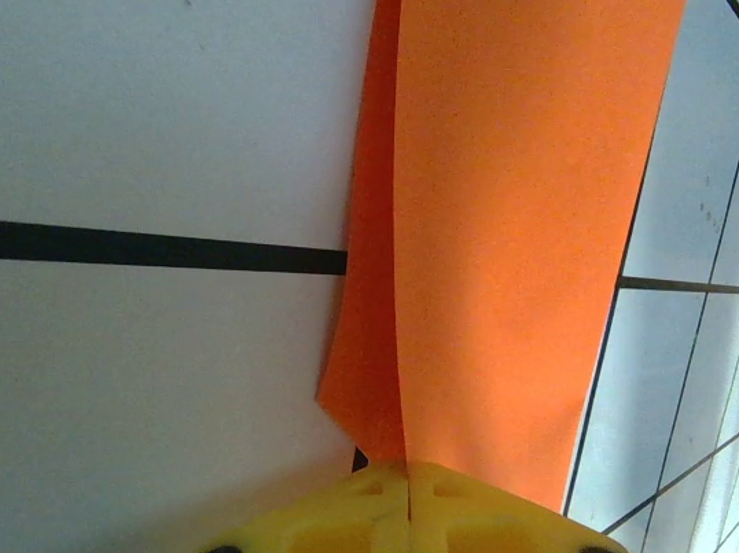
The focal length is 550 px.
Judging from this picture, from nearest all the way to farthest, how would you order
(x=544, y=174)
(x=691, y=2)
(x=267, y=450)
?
(x=267, y=450) < (x=544, y=174) < (x=691, y=2)

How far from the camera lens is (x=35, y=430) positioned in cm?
6.3

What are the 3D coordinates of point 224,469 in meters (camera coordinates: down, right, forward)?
(0.029, -0.022, 0.082)

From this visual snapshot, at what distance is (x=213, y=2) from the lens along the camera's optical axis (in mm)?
67

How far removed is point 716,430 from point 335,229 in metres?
0.315

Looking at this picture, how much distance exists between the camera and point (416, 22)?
0.282 ft

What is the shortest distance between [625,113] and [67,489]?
0.139 m

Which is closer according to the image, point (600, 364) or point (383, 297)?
point (383, 297)

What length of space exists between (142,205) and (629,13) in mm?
119

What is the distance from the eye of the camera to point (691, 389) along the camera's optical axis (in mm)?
248

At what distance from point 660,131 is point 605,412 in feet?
0.305

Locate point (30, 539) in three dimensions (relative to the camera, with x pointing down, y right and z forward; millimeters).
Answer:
(31, -40, 65)

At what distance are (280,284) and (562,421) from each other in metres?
0.103

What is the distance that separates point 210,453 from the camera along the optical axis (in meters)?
0.080

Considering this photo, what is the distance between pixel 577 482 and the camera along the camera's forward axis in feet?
0.577

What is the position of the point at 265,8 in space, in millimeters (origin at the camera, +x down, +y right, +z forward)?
(-35, -13, 72)

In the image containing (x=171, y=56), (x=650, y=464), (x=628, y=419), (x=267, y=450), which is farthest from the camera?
(x=650, y=464)

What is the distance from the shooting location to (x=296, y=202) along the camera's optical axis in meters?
0.081

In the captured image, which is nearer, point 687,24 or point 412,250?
point 412,250

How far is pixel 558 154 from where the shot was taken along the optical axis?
0.118m

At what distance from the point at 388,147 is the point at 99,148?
43mm

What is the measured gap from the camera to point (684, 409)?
0.248 meters

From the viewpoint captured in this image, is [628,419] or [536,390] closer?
[536,390]
